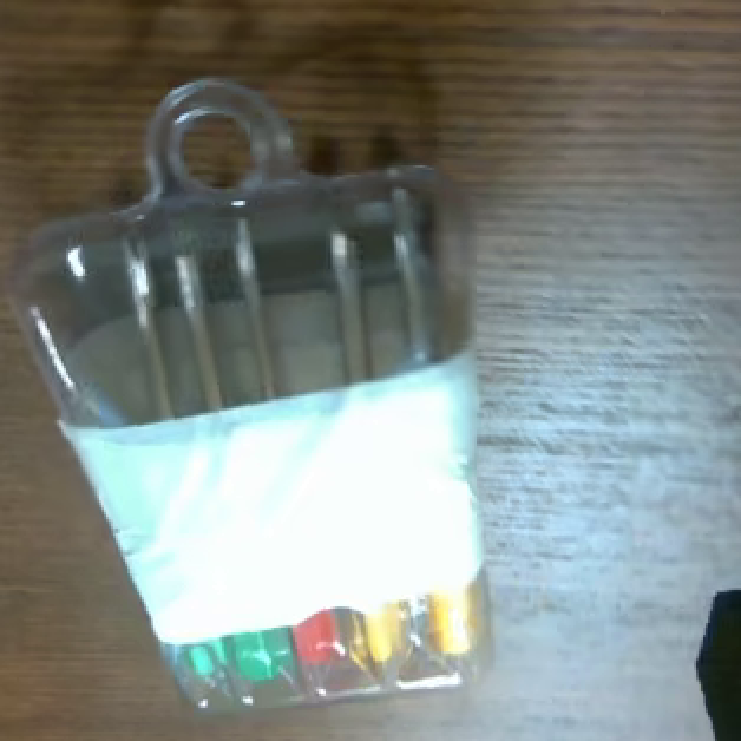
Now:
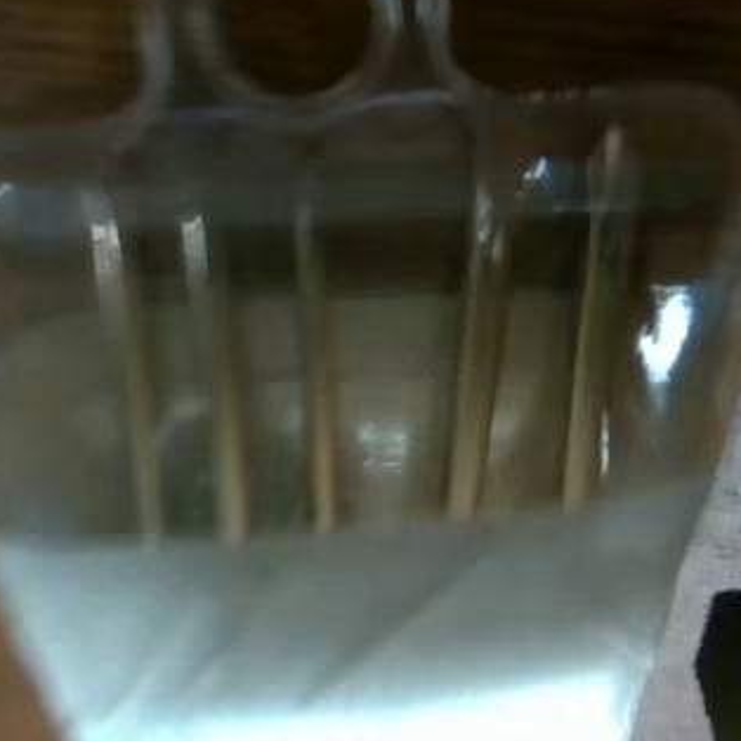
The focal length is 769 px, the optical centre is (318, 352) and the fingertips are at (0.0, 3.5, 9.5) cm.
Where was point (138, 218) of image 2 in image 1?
[149, 263]
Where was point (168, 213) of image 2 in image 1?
[167, 254]
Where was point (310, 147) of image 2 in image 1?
[238, 210]
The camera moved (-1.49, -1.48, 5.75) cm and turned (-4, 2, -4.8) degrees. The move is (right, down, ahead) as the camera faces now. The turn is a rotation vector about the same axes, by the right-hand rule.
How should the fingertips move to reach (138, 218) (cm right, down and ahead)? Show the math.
Match in image 1: (149, 263)
Lens distortion: small
With the camera's turn undone = (149, 263) rotated by (4, -2, 4.8) degrees = (129, 192)
Parallax in y = 192 - 218 = -26 px
Pixels from centre = 192 - 352 = -160 px
Depth = (focal length * move down - pixels from centre * move ahead) / parallax = (769 * (-1.48) - (-160) * 5.75) / (-26) = (-1138.12 - (-920)) / (-26) = -218.12 / (-26) = 8.4 cm
Right of the camera = (x - centre x) * depth / focal length = (138 - 318) * 8.4 / 769 = -2.0 cm
Down from the camera = (y - centre y) * depth / focal length = (218 - 352) * 8.4 / 769 = -1.5 cm
From the fingertips = (right, down, depth) - fingertips = (-2.0, -1.5, 8.4) - (0.0, 3.5, 9.5) = (-2.0, -5.0, -1.1) cm
If I closed now, would that point be between the fingertips? no
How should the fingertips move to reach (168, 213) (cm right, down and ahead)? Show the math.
Match in image 1: (167, 254)
Lens distortion: small, but there's too little parallax to triangulate reliably
Depth by eye ≈ 8.0 cm
Right of the camera = (x - centre x) * depth / focal length = (168 - 318) * 8.0 / 769 = -1.6 cm
Down from the camera = (y - centre y) * depth / focal length = (213 - 352) * 8.0 / 769 = -1.4 cm
From the fingertips = (right, down, depth) - fingertips = (-1.6, -1.4, 8.0) - (0.0, 3.5, 9.5) = (-1.6, -4.9, -1.5) cm
If I closed now, would that point be between the fingertips? no
